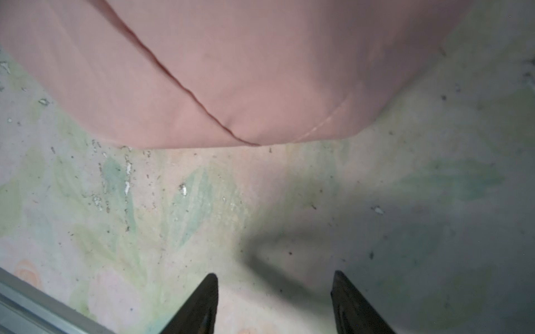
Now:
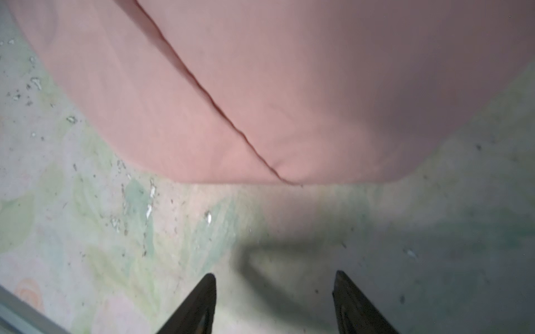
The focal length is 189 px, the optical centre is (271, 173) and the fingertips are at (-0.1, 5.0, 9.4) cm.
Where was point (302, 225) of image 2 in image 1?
[273, 191]
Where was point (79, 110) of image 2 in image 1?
[45, 89]
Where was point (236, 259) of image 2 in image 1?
[212, 227]
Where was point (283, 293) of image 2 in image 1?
[259, 256]
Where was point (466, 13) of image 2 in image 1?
out of view
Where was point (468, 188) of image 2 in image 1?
[434, 141]
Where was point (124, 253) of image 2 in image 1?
[109, 229]
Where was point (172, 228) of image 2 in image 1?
[151, 202]
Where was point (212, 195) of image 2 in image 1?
[185, 167]
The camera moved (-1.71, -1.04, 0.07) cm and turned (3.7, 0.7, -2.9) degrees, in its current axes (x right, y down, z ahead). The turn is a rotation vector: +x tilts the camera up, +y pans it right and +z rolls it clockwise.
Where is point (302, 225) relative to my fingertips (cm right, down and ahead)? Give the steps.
In image 1: (273, 191)
Lens distortion: small
With the camera's turn undone = (273, 191) rotated by (-3.7, -0.7, 2.9) degrees = (269, 203)
Shift in x = 269 - 302 = -33 px
Pixels from centre = 269 - 271 = -2 px
Depth = (focal length * move right - pixels from centre * move ahead) / shift = (189 * (-1.71) - (-2) * 0.07) / (-33) = (-323.19 - (-0.14)) / (-33) = -323.05 / (-33) = 9.8 cm
Right of the camera = (x - centre x) * depth / focal length = (302 - 271) * 9.8 / 189 = 1.6 cm
Down from the camera = (y - centre y) * depth / focal length = (225 - 173) * 9.8 / 189 = 2.7 cm
Offset = (right, down, depth) - fingertips = (1.6, 2.7, 9.8) - (-0.1, 5.0, 9.4) = (1.7, -2.3, 0.4) cm
Between the fingers? no
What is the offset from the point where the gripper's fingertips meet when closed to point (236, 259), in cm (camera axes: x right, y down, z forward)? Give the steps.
In image 1: (212, 227)
Lens distortion: small
With the camera's turn undone = (212, 227) rotated by (-3.7, -0.7, 2.9) degrees = (205, 237)
Shift in x = 205 - 236 = -31 px
Pixels from centre = 205 - 271 = -66 px
Depth = (focal length * move right - pixels from centre * move ahead) / shift = (189 * (-1.71) - (-66) * 0.07) / (-31) = (-323.19 - (-4.62)) / (-31) = -318.57 / (-31) = 10.3 cm
Right of the camera ~ -1.9 cm
Down from the camera ~ 4.4 cm
Offset = (right, down, depth) - fingertips = (-1.9, 4.4, 10.3) - (-0.1, 5.0, 9.4) = (-1.8, -0.6, 0.9) cm
Between the fingers? maybe
